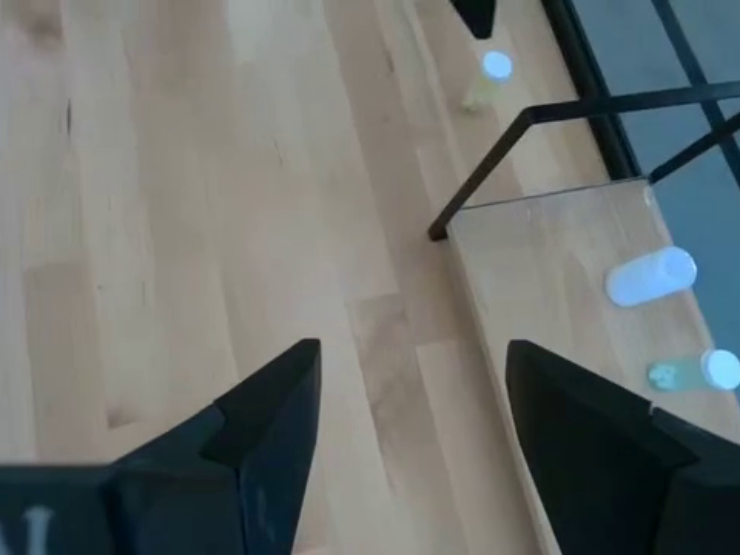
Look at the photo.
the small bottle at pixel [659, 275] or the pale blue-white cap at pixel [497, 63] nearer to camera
It's the small bottle.
